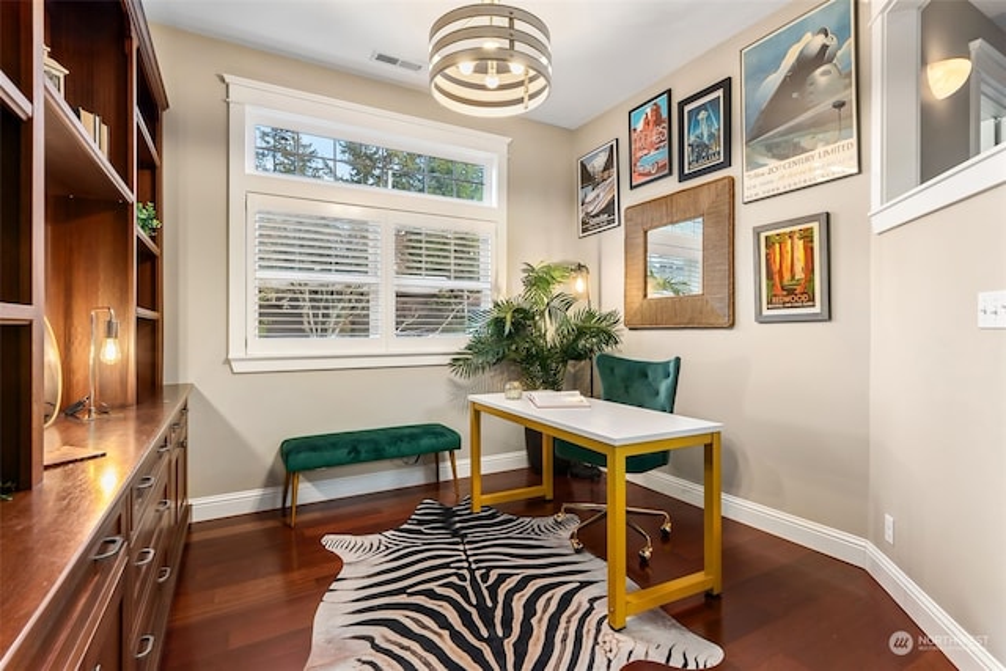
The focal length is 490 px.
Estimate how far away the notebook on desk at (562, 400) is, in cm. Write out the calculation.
Opposite edges: (528, 399), (588, 399)
Physical size ~ 33.4 cm
Apparent size = 588 - 528 = 60 px
Distance = focal length * physical size / apparent size = 490 * 33.4 / 60 = 272.8 cm
